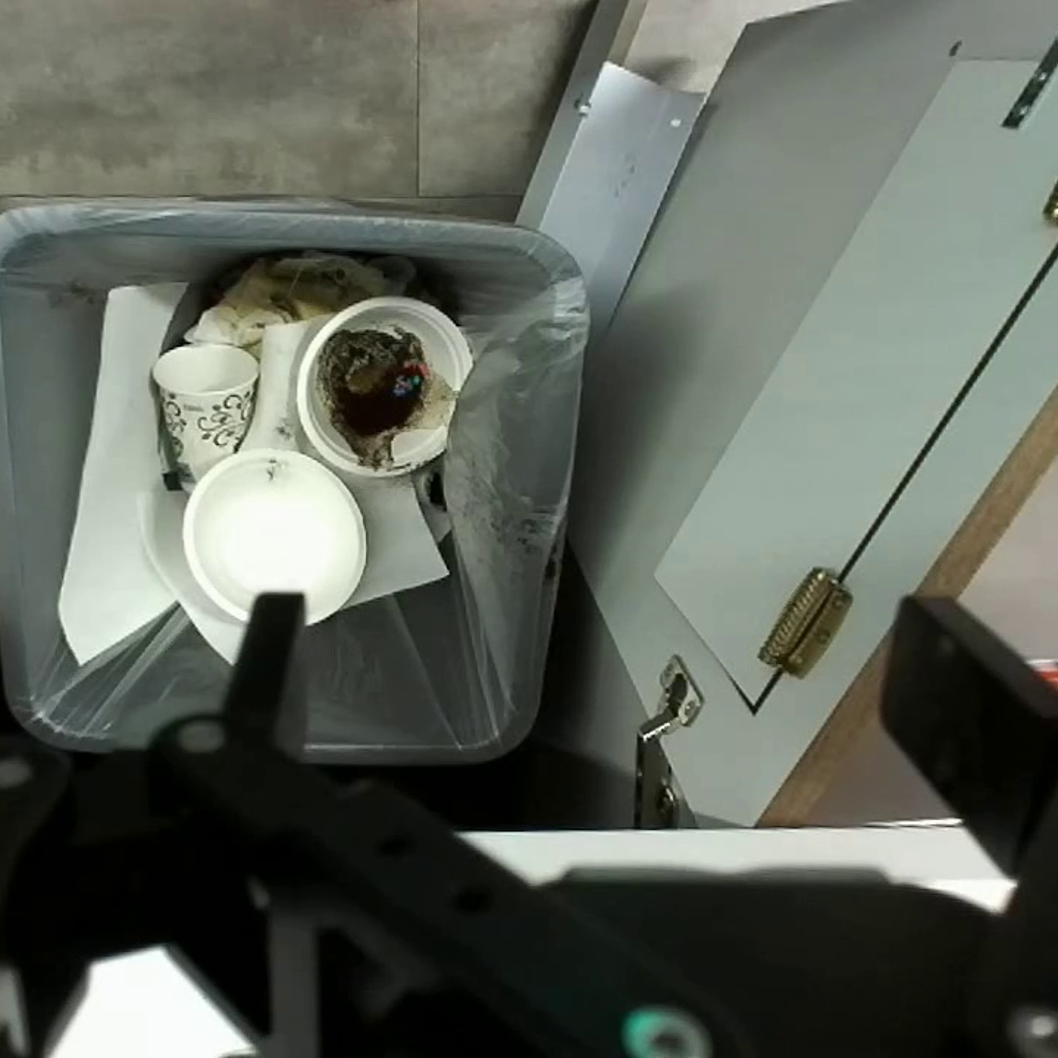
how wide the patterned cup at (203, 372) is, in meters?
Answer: The patterned cup at (203, 372): about 0.078 m.
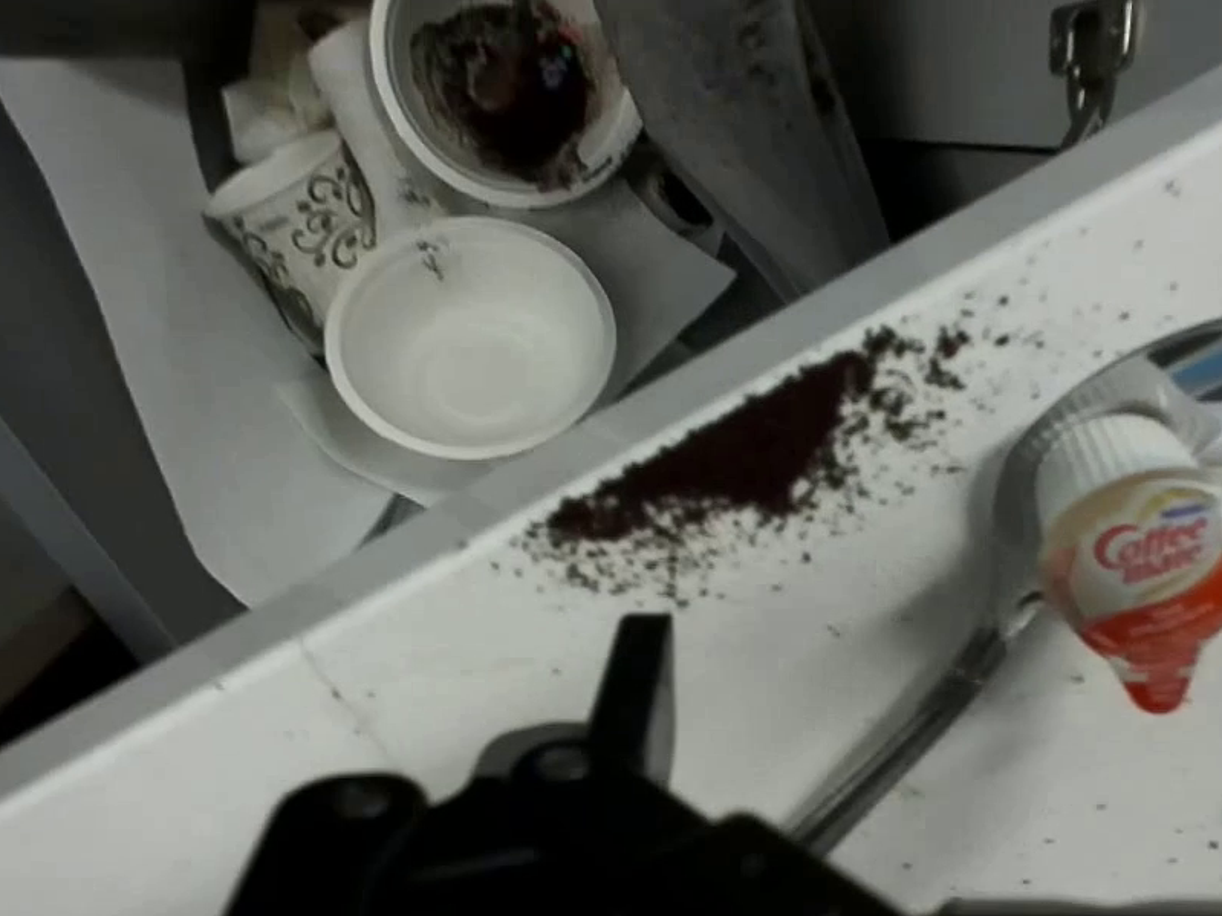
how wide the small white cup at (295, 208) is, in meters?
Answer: The small white cup at (295, 208): about 0.078 m.
